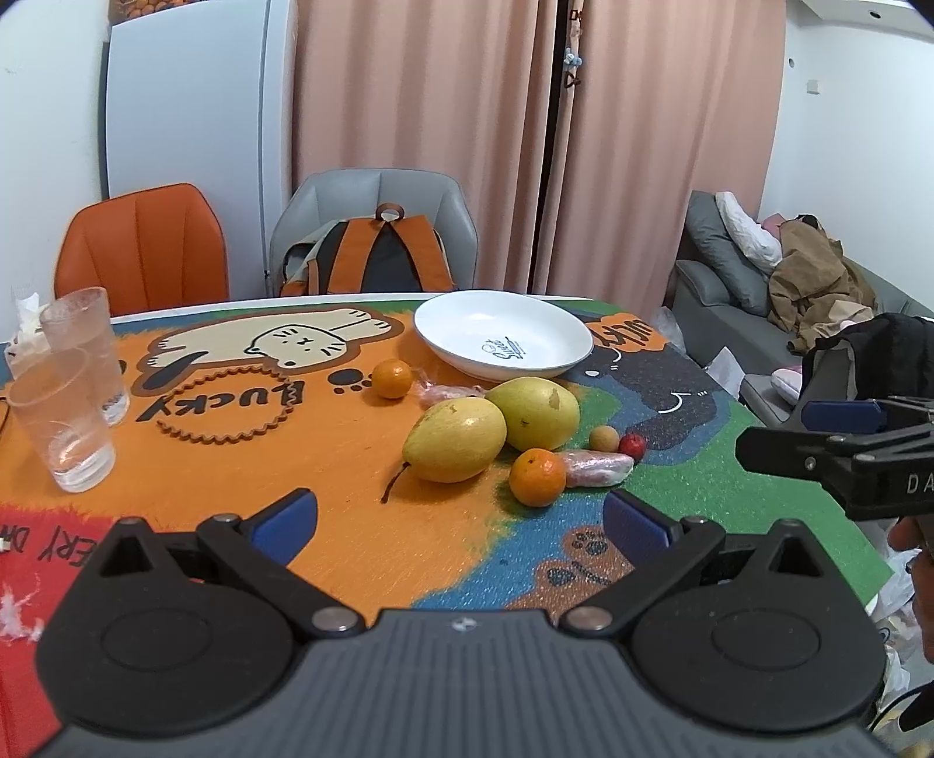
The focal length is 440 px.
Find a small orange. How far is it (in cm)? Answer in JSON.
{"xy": [536, 474], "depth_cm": 30.5}
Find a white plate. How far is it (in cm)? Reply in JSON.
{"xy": [494, 335], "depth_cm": 54.3}
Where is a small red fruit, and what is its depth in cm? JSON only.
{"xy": [630, 443], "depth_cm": 36.6}
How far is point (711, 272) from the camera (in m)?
1.932
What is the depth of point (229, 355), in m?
0.462
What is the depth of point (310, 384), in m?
0.430
